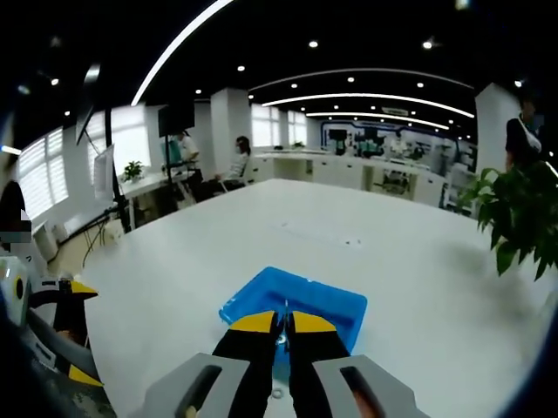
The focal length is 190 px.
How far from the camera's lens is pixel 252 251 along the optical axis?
0.433 meters

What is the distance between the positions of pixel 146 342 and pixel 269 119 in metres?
6.164

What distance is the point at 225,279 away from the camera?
342mm

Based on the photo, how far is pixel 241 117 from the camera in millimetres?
3800

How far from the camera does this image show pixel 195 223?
0.591 metres

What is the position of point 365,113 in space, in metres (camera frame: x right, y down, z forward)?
(2.614, -3.376, 4.548)

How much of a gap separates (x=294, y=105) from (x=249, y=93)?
1.909m

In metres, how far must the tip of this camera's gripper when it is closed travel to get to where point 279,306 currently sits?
0.166

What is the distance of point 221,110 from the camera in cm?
350.1

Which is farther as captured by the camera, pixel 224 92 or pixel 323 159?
pixel 224 92

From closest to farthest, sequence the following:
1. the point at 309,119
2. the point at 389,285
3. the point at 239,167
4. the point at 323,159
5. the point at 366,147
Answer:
the point at 389,285 < the point at 239,167 < the point at 323,159 < the point at 366,147 < the point at 309,119

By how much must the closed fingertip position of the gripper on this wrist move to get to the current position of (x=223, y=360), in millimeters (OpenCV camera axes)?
(-25, -11, -74)

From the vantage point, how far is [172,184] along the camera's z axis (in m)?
1.673

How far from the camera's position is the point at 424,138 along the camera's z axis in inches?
152.99

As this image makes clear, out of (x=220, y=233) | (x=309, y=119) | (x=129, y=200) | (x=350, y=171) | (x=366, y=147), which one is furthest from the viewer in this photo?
(x=309, y=119)

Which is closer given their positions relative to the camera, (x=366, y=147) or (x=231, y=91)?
(x=231, y=91)

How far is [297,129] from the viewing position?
5674 mm

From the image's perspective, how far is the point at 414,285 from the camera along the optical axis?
285 millimetres

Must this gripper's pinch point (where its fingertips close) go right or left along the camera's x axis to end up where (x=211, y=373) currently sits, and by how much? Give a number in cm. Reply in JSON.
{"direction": "left", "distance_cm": 2.8}

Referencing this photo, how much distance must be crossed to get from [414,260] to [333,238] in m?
0.225

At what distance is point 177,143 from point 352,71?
346.0cm

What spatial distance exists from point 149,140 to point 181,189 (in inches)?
103.58

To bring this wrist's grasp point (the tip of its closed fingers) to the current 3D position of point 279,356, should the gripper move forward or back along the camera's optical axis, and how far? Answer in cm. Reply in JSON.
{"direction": "forward", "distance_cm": 6.0}

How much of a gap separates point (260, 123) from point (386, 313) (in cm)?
590.8

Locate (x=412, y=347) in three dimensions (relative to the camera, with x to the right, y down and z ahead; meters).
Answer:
(0.192, 0.183, 0.169)

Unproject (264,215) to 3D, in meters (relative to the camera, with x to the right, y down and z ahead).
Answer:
(-0.057, -0.024, 0.629)
